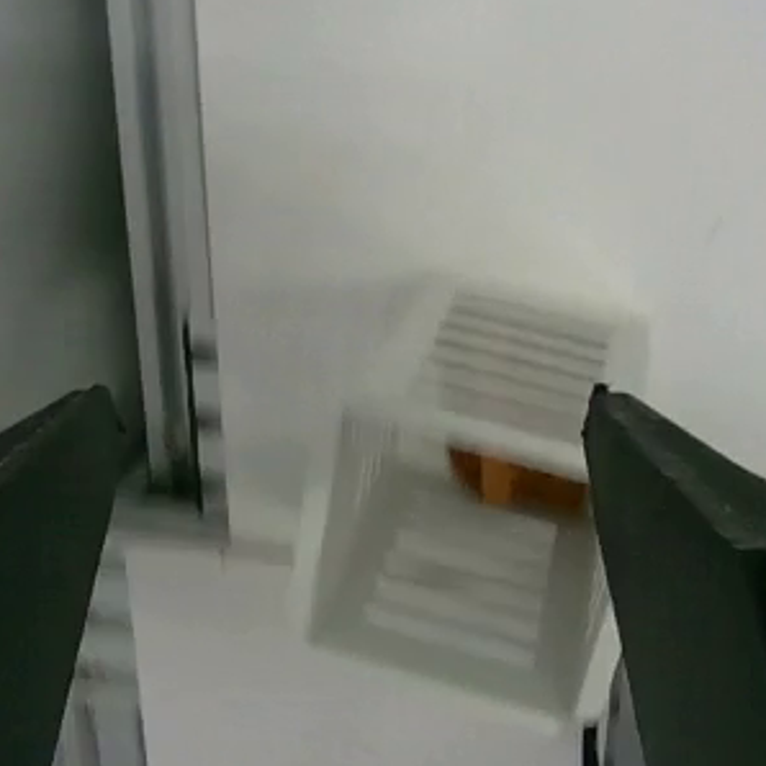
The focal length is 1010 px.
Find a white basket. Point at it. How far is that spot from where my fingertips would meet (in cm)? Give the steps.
Where the fingertips would meet: pixel (346, 414), depth ≈ 14.9 cm
White basket: pixel (438, 584), depth ≈ 32.1 cm
Ahead = object depth - fingertip depth = 32.1 - 14.9 = 17.2 cm
Right of the fingertips ≈ 2.1 cm
Down from the fingertips ≈ 7.6 cm
Straight-line distance = sqrt(ahead^2 + right^2 + down^2) = sqrt(17.2^2 + 2.1^2 + 7.6^2) = 18.9 cm
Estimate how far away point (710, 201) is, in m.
0.32
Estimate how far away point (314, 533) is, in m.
0.26
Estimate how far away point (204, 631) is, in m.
0.41
